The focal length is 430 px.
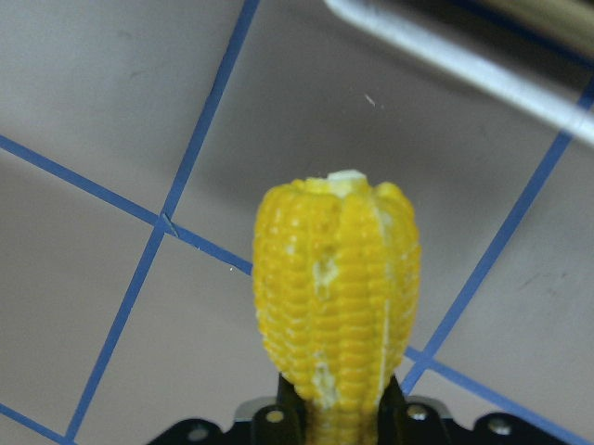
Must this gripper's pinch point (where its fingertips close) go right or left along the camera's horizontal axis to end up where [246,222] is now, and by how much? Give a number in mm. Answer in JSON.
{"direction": "left", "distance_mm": 52}

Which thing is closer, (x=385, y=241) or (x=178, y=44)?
(x=385, y=241)

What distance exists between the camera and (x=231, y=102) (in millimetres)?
307

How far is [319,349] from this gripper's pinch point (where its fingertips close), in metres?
0.04

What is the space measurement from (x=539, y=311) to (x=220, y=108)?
0.901 ft

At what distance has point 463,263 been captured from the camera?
31.3cm

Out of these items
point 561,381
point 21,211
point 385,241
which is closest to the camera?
point 385,241

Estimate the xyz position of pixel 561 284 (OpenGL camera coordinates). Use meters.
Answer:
(0.188, -0.043, -0.308)

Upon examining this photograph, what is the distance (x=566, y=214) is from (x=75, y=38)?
36.8 centimetres

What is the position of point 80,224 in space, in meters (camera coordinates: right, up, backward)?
(-0.174, 0.000, -0.341)

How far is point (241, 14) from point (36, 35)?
15.4cm

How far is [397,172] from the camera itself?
30.4 cm

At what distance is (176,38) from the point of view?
0.30 metres

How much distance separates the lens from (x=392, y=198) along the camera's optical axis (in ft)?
0.44

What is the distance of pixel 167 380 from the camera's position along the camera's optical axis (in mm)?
363

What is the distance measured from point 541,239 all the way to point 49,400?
42.4cm

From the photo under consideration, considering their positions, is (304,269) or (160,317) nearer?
(304,269)

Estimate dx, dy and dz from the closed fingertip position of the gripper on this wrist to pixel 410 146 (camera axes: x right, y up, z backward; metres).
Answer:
(0.065, 0.112, -0.138)

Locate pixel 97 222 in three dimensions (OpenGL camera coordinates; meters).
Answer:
(-0.159, 0.002, -0.339)

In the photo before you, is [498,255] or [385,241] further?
[498,255]

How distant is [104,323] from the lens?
0.36m

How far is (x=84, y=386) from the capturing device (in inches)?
14.67

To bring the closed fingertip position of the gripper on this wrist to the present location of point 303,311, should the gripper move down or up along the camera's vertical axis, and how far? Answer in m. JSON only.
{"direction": "up", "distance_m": 0.032}

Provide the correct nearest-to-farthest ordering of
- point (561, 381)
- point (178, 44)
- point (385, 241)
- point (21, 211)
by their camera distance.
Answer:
point (385, 241) < point (178, 44) < point (561, 381) < point (21, 211)

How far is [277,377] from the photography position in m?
0.35

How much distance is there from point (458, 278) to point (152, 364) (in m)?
0.26

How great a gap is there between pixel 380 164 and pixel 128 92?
190 mm
